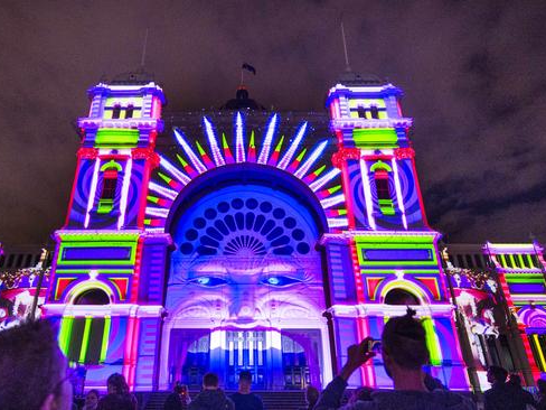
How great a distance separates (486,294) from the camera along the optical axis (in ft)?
78.8

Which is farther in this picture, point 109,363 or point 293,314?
point 293,314

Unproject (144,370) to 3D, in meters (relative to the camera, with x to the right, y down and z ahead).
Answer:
(-5.81, 7.48, 18.46)

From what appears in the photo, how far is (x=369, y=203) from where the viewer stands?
23297 mm

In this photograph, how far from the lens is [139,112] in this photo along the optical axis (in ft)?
82.2

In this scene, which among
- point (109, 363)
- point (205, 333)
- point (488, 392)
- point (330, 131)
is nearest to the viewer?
point (488, 392)

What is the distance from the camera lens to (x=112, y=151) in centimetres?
2356

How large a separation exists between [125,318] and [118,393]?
48.1 ft

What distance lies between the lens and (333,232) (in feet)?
74.4

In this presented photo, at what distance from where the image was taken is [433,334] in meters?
20.4

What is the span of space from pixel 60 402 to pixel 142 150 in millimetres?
23011

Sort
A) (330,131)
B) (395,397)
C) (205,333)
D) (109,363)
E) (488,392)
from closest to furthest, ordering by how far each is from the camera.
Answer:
1. (395,397)
2. (488,392)
3. (109,363)
4. (205,333)
5. (330,131)

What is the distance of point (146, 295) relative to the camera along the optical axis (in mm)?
20083

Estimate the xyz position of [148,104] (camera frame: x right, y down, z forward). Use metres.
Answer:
(-7.69, -6.18, 25.13)

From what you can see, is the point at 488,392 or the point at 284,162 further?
the point at 284,162

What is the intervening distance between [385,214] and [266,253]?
6849 millimetres

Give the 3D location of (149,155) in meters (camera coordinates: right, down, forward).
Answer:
(-7.13, -2.87, 23.51)

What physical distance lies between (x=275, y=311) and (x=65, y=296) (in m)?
10.6

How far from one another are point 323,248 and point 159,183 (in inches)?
391

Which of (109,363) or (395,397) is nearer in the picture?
(395,397)

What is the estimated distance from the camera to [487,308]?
23869 millimetres

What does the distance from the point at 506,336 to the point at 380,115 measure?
14271mm

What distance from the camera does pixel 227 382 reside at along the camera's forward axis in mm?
20110
